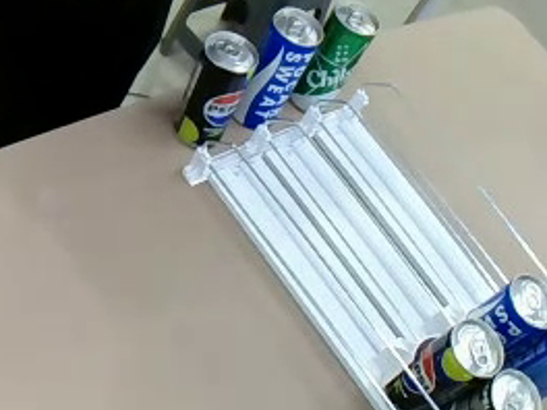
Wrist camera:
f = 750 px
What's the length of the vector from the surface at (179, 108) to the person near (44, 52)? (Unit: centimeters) Straight line: 29.8 centimeters.
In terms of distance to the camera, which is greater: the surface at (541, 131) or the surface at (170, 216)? The surface at (541, 131) is the more distant one.
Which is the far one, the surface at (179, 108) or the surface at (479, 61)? Probably the surface at (479, 61).
